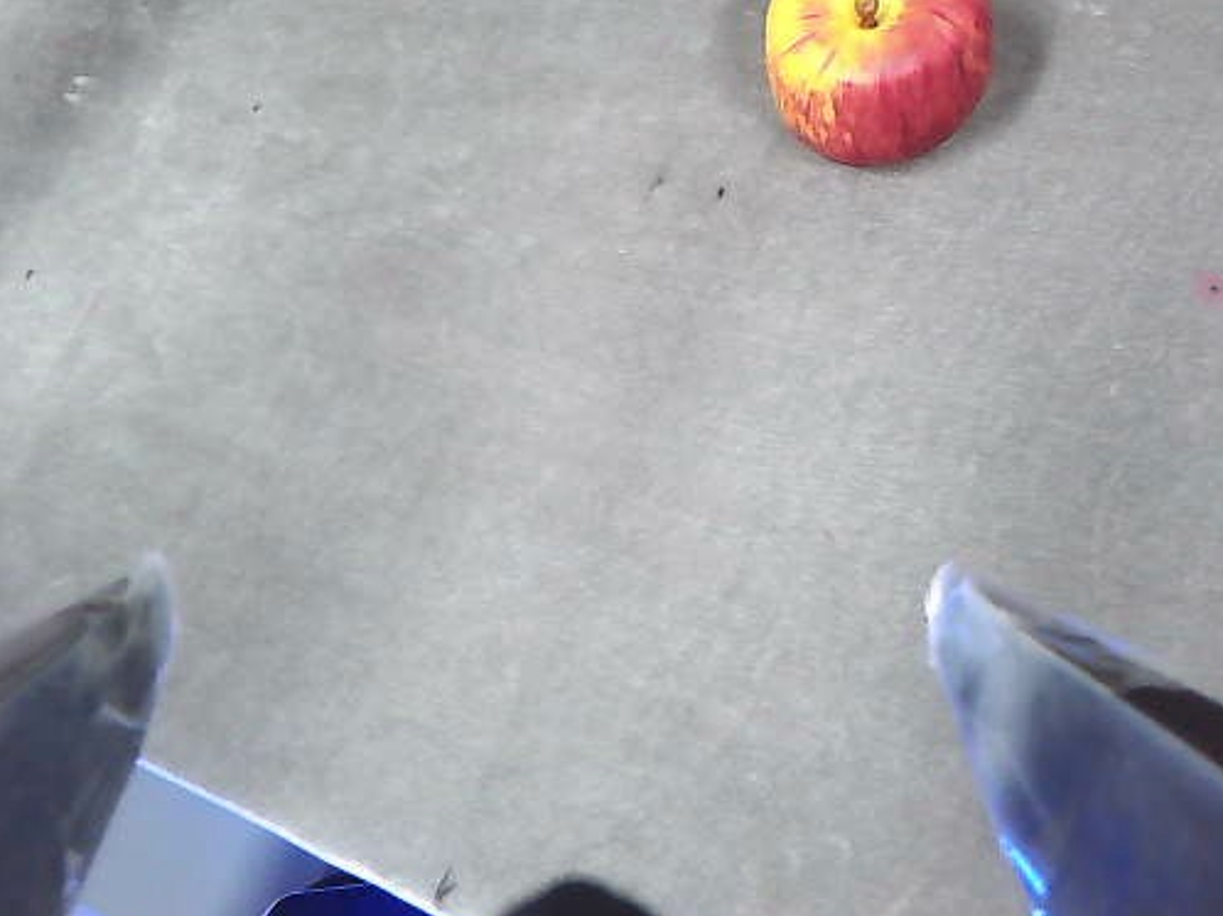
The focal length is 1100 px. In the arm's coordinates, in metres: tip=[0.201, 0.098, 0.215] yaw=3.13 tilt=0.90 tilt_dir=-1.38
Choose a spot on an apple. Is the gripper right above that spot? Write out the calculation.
Apple: pixel (880, 18)
Spot straight below the gripper: (736, 830)
Error right in the picture ≈ 0.067 m
Error up in the picture ≈ 0.221 m
Picture right, in the arm's axes = (cos(yaw), sin(yaw)) = (cos(3.13), sin(3.13)) = (-1.000, 0.012)
Picture up, in the arm's axes = (-sin(yaw), cos(yaw)) = (-0.012, -1.000)
Move = error right * picture right + error up * picture up = 0.067 * (-1.000, 0.012) + 0.221 * (-0.012, -1.000) = (-0.070, -0.220) m
Goal = tip + move = (0.201, 0.098) + (-0.070, -0.220) = (0.131, -0.122) m
Length of the move = sqrt((-0.070)^2 + (-0.220)^2) = 0.231 m
Lined up (within 0.02 m)? 0.231 >= 0.02, so no
